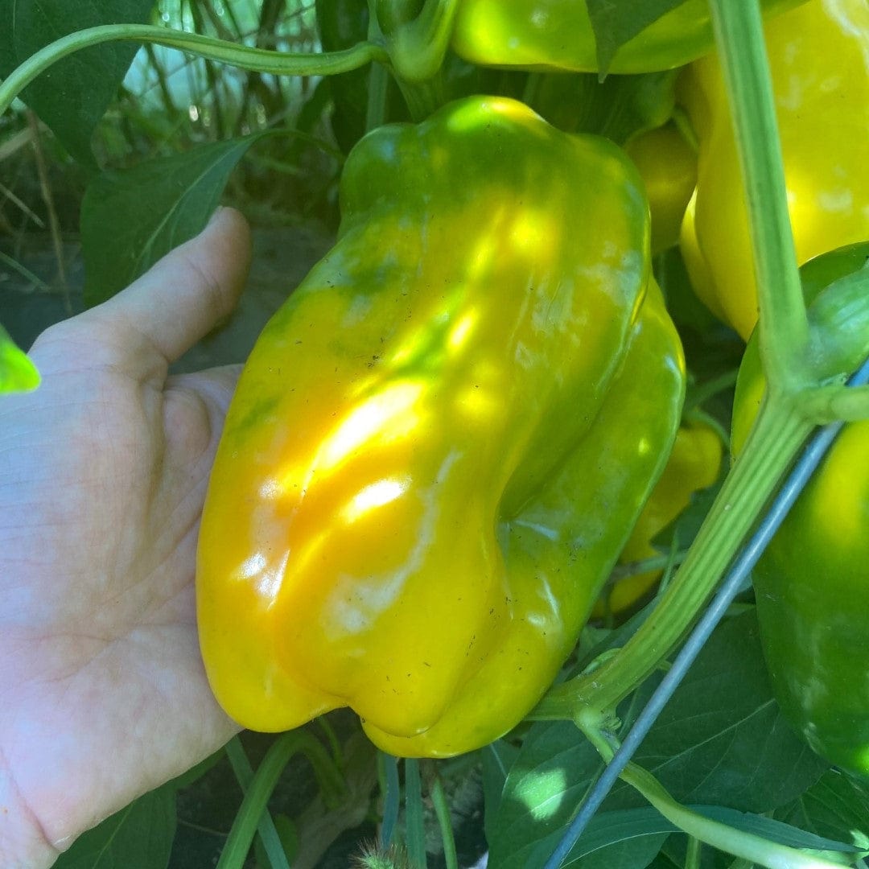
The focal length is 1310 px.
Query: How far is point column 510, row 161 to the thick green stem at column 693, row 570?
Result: 11.7cm.
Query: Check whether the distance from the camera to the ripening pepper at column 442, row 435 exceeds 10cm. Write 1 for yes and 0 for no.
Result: 1
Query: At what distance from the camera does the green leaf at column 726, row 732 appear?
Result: 33.6cm.
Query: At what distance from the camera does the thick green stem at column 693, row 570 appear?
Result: 28.9cm.
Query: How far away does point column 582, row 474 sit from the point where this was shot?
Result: 36.1cm.
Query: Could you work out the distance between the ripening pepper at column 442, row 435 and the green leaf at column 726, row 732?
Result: 10.6cm.
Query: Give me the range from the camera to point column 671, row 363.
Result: 36.9cm.
